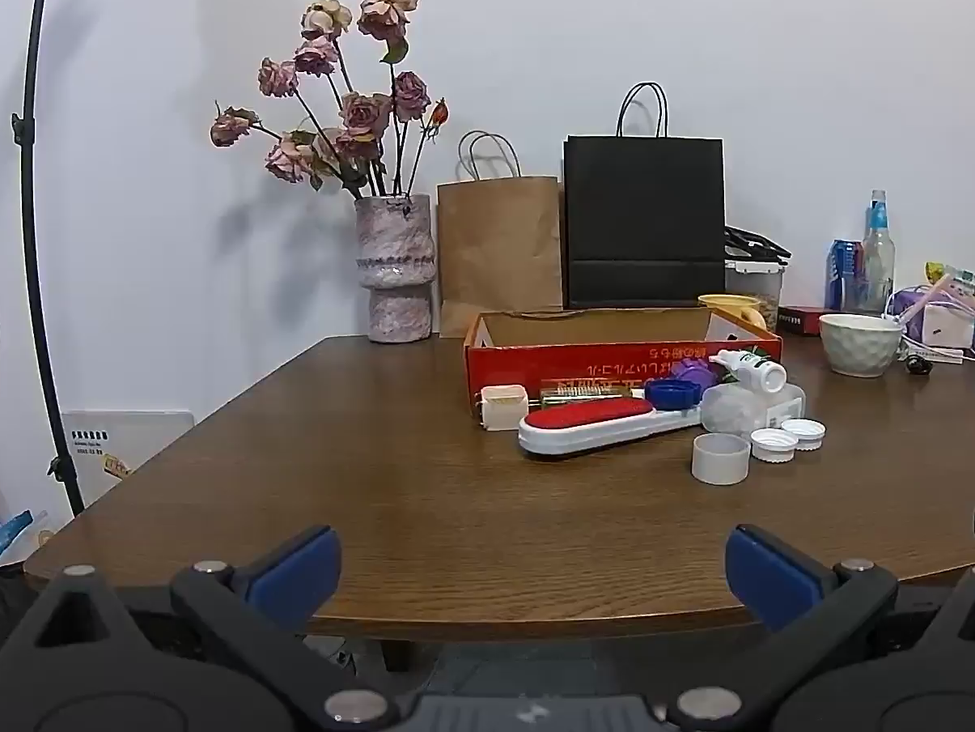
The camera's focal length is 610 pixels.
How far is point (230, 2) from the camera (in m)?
0.906
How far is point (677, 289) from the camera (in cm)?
94.2
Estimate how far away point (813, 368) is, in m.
0.760
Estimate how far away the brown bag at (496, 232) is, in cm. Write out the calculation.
Real size ≈ 20.9 cm
Edge pixels: (437, 233), (559, 231)
Size in the image = sqrt((559 - 437)^2 + (233 - 231)^2) = 122 px
Distance from the camera = focal length * real size / size in the image = 610 * 20.9 / 122 = 104.5 cm
